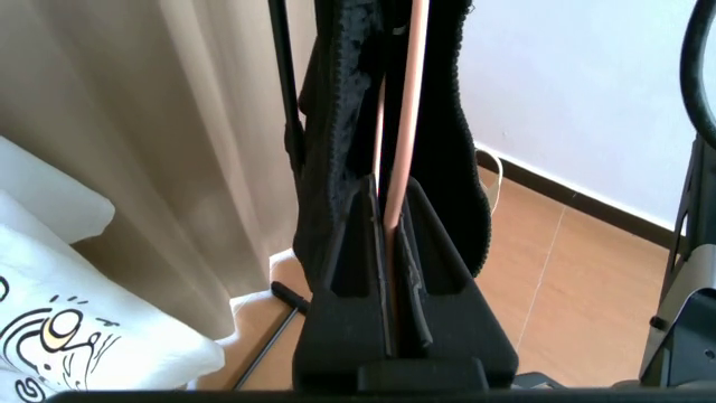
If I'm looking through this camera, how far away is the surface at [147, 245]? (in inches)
Close to 25.0 inches.
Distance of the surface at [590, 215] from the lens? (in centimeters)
Depth: 156.0 centimeters.
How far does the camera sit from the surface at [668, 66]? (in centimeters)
About 107.0 centimeters.
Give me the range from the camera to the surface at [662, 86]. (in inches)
The surface at [662, 86] sits about 43.8 inches away.
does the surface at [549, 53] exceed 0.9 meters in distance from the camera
Yes.
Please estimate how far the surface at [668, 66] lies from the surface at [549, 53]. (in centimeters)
The distance is about 32.6 centimeters.
